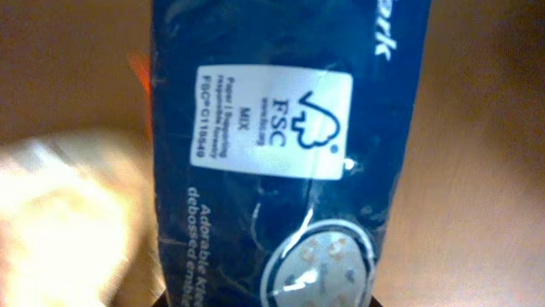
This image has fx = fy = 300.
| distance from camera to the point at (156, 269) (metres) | 0.248 |
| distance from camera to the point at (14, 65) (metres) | 0.284 |
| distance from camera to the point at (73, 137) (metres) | 0.269 |
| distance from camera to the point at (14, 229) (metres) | 0.235 |
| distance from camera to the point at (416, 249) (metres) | 0.229 |
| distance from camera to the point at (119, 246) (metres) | 0.223 |
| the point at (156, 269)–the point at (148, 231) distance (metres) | 0.035 |
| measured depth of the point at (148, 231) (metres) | 0.241 |
